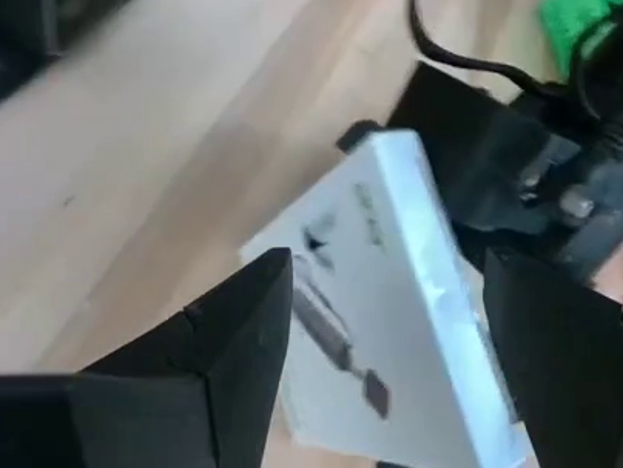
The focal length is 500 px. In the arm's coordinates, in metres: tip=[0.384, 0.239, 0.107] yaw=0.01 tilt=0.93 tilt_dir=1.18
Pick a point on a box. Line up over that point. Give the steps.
Box: pixel (390, 297)
Spot straight below the gripper: (241, 350)
Gap right in the image ≈ 0.012 m
Gap up in the image ≈ 0.001 m
Image right, in the arm's axes = (cos(yaw), sin(yaw)) = (cos(0.01), sin(0.01)) = (1.000, 0.010)
Image up, in the arm's axes = (-sin(yaw), cos(yaw)) = (-0.010, 1.000)
Move = gap right × image right + gap up × image up = 0.012 × (1.000, 0.010) + 0.001 × (-0.010, 1.000) = (0.012, 0.001) m
Target = tip + move = (0.384, 0.239) + (0.012, 0.001) = (0.396, 0.240) m
Distance to move = √(0.012² + 0.001²) = 0.012 m
Lined up already (within 0.02 m)? 0.012 < 0.02, so yes
